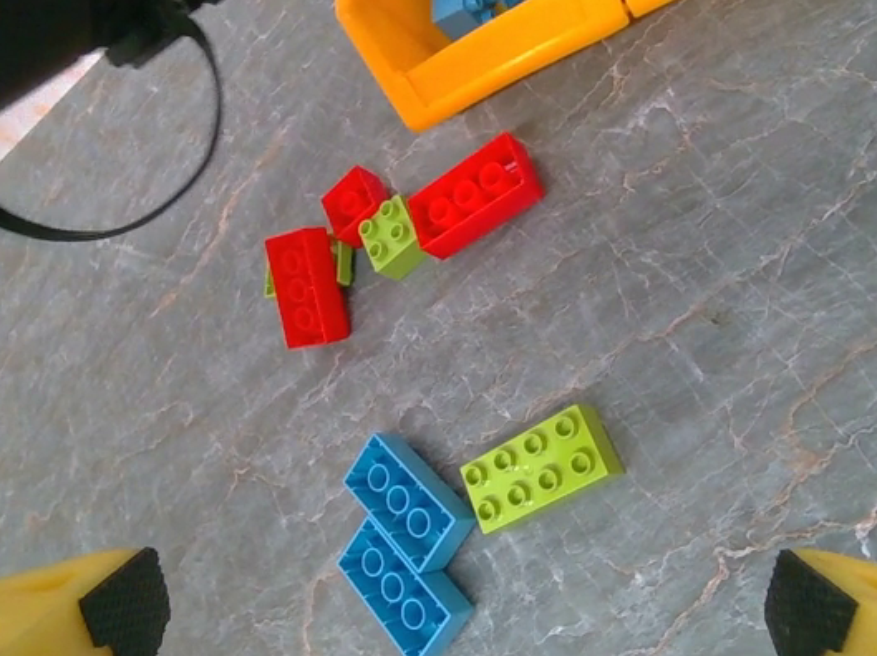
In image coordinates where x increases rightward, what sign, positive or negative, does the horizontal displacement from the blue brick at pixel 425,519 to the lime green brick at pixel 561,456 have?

positive

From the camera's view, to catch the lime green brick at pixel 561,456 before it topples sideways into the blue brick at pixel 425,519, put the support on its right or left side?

left

